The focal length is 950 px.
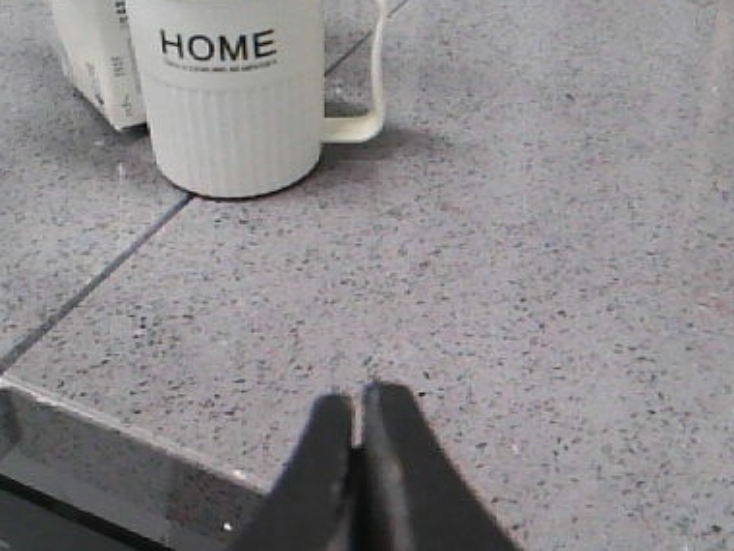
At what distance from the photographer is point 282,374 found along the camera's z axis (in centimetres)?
32.7

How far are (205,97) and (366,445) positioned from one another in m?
0.288

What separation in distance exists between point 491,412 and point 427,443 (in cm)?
22.2

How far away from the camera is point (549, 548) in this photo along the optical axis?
27.8cm

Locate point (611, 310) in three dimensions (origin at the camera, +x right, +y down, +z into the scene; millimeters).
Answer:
(89, 12, 351)

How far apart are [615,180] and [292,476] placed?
1.141ft

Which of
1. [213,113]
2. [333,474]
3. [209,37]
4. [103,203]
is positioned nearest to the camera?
[333,474]

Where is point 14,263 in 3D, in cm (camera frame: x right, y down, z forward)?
(-13.7, -0.5, 37.2)

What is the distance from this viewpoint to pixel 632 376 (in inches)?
12.88

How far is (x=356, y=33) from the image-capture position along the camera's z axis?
1.724ft

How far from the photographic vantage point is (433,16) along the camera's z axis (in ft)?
1.775

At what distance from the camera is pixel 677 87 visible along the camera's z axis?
18.80 inches

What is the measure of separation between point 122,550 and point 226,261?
123mm

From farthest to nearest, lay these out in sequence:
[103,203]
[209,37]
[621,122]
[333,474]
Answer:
1. [621,122]
2. [103,203]
3. [209,37]
4. [333,474]

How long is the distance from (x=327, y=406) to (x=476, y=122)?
1.182ft

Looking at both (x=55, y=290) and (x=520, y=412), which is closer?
(x=520, y=412)

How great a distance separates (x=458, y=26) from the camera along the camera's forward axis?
53.2 cm

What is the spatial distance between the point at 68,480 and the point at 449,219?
7.05 inches

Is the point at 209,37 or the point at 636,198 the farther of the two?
the point at 636,198

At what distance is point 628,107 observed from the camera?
18.21 inches

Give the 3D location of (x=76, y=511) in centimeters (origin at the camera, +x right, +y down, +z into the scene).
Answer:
(-11.7, 9.4, 39.1)

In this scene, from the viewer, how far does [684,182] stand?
1.357ft
